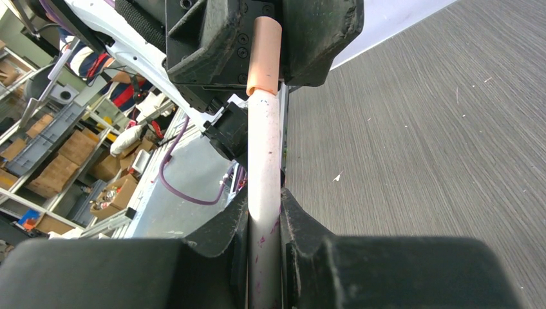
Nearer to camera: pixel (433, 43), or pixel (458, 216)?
pixel (458, 216)
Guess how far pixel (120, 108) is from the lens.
approx. 1588 mm
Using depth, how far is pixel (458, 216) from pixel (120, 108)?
approx. 1704 mm
